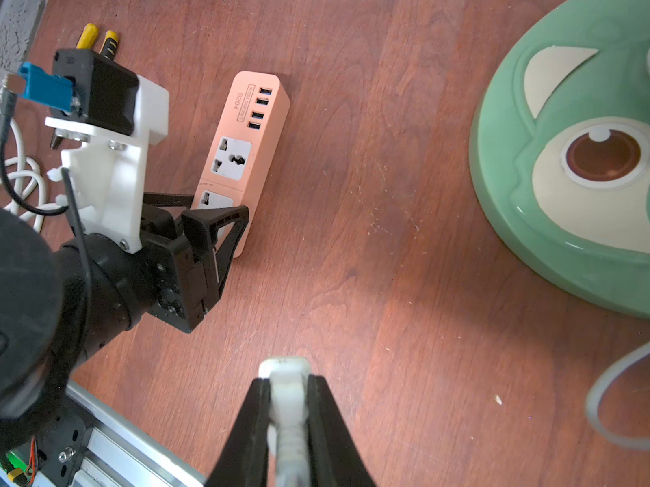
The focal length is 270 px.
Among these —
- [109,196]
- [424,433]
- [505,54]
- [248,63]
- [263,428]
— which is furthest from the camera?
[248,63]

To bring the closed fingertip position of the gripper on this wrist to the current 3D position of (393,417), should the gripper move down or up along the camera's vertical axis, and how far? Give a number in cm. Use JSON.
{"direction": "down", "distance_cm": 7.5}

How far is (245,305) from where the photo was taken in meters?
0.251

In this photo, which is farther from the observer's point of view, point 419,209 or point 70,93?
point 419,209

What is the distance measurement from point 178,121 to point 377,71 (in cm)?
21.9

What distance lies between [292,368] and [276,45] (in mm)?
309

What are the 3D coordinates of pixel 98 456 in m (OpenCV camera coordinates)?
(-0.238, 0.210, 0.262)

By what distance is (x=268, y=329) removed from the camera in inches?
9.63

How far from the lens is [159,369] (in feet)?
0.850

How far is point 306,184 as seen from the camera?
25.7 centimetres

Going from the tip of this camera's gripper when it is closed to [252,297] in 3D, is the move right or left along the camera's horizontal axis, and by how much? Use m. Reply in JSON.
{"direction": "left", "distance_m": 0.058}

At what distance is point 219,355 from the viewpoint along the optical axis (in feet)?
0.818

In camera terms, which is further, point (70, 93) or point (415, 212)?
point (415, 212)

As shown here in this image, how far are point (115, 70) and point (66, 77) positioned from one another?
2.5 cm

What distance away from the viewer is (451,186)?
234 millimetres

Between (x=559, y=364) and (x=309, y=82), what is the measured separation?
293 mm

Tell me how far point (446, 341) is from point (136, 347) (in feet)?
0.967

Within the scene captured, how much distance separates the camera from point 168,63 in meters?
0.310

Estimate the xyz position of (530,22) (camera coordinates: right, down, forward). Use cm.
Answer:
(16.3, -16.5, 23.9)

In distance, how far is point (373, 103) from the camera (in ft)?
0.839

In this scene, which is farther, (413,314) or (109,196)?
(413,314)

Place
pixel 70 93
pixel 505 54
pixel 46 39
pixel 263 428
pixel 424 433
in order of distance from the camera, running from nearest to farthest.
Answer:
pixel 263 428 < pixel 70 93 < pixel 424 433 < pixel 505 54 < pixel 46 39

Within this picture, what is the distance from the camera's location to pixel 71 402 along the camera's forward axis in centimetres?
26.8

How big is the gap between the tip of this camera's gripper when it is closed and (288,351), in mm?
151

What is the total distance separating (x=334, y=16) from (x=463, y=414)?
0.349 m

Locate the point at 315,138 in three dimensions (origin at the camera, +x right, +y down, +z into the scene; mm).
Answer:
(-11, -94, 261)

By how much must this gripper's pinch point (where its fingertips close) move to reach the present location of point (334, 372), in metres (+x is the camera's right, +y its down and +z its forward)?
(0.018, 0.050, 0.136)
